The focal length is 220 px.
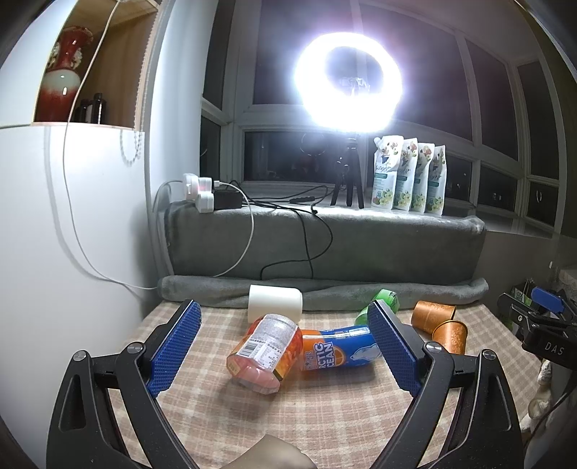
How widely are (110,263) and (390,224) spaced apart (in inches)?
22.69

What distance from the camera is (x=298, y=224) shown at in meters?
0.441

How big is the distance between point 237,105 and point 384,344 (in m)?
1.240

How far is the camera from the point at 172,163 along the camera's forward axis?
0.533 meters

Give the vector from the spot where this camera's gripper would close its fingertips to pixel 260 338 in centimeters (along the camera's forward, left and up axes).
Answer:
(13.2, 3.0, -9.0)

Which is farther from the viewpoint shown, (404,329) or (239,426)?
(239,426)

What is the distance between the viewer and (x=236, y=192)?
454 mm

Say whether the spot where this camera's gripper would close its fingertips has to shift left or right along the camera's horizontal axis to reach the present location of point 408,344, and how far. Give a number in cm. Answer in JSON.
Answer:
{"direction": "right", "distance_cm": 5.0}

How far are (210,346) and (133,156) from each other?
41.5 centimetres

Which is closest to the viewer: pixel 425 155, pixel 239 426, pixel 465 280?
pixel 239 426

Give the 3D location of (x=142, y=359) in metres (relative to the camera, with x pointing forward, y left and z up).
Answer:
(0.060, 0.052, -0.044)

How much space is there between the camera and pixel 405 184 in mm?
571

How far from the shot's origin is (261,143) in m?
1.128

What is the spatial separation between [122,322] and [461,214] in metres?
1.724

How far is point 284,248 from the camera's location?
0.457 meters

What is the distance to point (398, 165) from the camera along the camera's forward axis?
1.895 ft

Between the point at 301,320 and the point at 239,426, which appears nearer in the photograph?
the point at 239,426

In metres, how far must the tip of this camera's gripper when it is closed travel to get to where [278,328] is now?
0.172

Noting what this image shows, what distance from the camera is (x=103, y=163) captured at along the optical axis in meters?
0.288

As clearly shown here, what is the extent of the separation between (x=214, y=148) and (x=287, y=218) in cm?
81.2

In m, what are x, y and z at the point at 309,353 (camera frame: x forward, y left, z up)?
(0.271, -0.033, -0.152)

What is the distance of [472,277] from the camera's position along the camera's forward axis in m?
0.456

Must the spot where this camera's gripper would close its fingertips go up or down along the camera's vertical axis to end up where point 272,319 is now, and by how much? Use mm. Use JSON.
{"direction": "down", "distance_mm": 76}

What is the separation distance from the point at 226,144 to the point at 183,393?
3.614 ft

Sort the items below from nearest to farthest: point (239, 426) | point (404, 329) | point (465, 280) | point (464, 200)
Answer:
point (404, 329) → point (239, 426) → point (465, 280) → point (464, 200)

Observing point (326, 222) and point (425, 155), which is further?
point (425, 155)

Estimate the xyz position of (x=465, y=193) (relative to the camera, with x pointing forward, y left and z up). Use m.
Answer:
(1.108, -1.221, 0.315)
